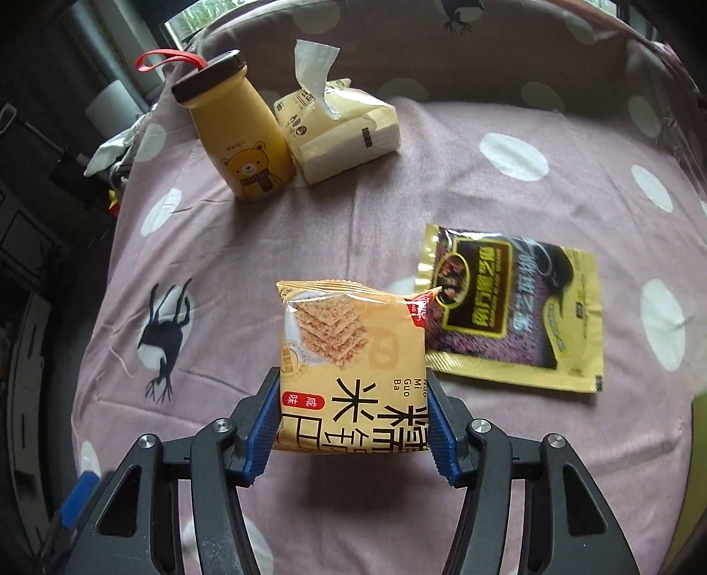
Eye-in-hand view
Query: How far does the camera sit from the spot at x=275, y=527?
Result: 11.4 cm.
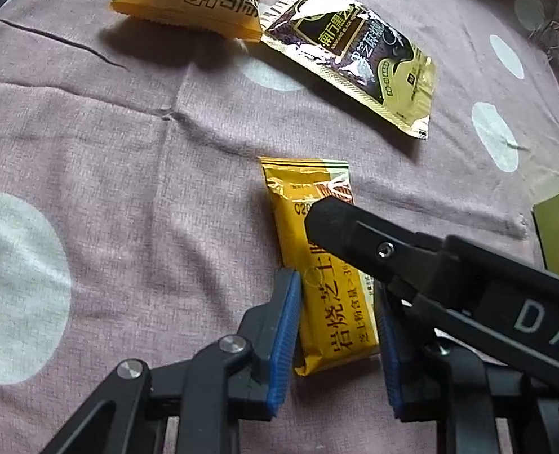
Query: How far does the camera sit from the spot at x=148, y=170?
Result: 13.6 cm.
